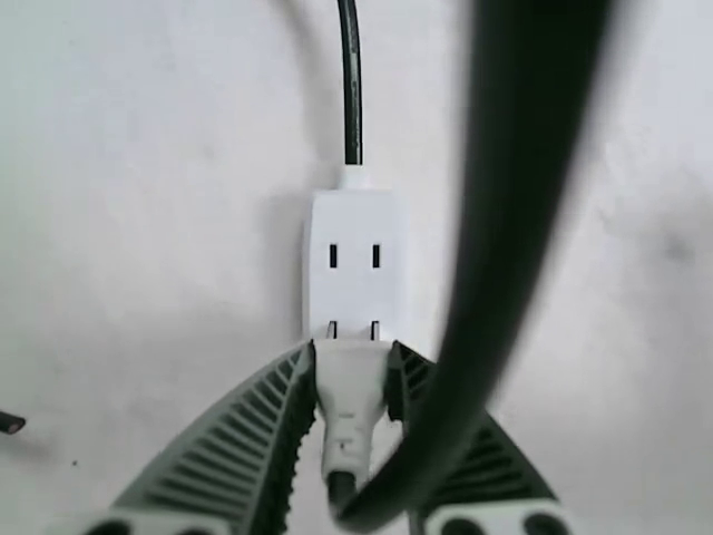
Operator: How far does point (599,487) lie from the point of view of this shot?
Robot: Around 16.5 centimetres.
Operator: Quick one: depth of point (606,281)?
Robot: Maybe 15.4 centimetres.
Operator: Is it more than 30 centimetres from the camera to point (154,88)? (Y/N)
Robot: N.
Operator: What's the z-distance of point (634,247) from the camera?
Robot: Depth: 15.3 centimetres.
